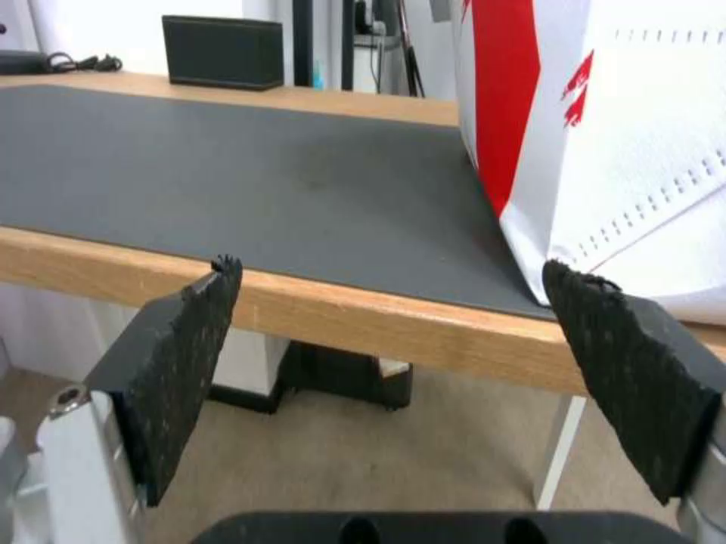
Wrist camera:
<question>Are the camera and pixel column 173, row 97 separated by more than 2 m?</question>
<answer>No.</answer>
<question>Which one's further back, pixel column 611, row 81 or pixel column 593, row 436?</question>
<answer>Pixel column 593, row 436.</answer>
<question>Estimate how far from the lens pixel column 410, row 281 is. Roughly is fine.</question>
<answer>0.23 m.</answer>
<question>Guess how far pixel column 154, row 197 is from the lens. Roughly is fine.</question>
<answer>0.31 m.</answer>
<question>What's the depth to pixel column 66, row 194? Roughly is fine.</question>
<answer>0.31 m.</answer>
